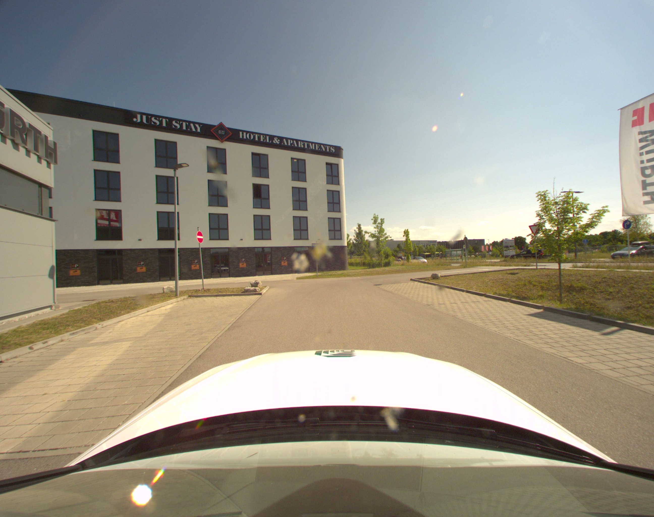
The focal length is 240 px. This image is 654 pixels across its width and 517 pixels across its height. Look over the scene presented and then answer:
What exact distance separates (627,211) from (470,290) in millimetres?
5580

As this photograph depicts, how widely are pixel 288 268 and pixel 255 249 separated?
12.6ft

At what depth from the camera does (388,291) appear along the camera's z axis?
11.2 m

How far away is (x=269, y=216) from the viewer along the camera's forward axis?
25.5 m

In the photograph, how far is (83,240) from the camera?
19322 millimetres

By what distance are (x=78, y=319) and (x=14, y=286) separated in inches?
108

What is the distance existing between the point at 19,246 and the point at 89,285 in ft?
51.4

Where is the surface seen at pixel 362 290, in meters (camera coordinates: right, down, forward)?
(1.50, 1.60, 11.80)

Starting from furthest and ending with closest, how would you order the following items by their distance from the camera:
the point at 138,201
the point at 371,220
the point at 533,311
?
1. the point at 371,220
2. the point at 138,201
3. the point at 533,311

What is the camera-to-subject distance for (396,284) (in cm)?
1364

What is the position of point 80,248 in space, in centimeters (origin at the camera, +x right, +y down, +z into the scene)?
(-1970, -68, 1919)

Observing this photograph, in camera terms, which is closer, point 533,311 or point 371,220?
point 533,311

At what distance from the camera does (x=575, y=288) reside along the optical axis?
11.9 m

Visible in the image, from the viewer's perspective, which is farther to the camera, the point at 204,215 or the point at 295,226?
the point at 295,226

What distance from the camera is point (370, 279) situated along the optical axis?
1709cm

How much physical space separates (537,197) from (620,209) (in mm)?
2702

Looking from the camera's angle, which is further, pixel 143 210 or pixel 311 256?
pixel 311 256

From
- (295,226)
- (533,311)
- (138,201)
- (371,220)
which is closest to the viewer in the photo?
(533,311)

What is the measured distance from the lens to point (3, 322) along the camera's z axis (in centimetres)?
685

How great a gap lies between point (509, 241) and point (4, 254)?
4916 centimetres

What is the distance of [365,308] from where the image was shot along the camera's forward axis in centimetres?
758

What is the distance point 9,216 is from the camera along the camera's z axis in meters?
7.08

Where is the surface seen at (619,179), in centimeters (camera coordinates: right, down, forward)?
(1004, -268, 853)
